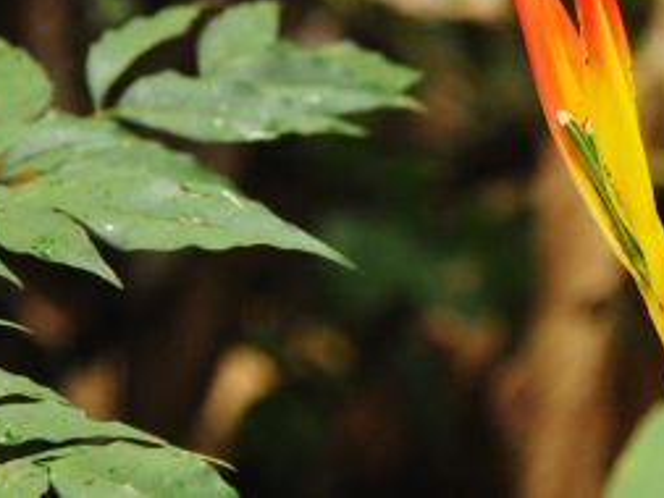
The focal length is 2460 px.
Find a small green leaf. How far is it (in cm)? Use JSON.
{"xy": [166, 213], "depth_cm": 48.0}
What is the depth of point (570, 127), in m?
0.476
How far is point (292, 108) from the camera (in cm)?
54.1
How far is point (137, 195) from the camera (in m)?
0.482
